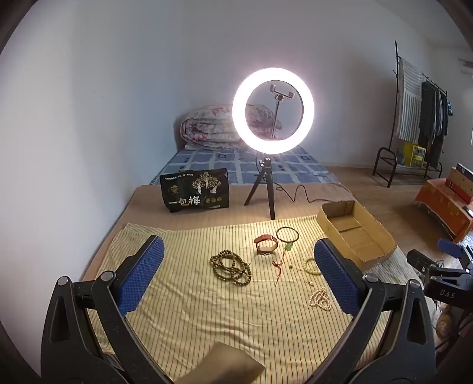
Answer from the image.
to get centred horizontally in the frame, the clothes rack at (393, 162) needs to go left.
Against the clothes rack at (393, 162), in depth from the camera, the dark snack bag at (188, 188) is closer.
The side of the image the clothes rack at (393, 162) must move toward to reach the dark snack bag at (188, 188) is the left.
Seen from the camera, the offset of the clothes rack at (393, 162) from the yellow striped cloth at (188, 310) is 187 cm to the right, 54 cm up and 117 cm forward.
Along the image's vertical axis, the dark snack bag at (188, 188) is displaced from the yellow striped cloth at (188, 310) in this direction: up.
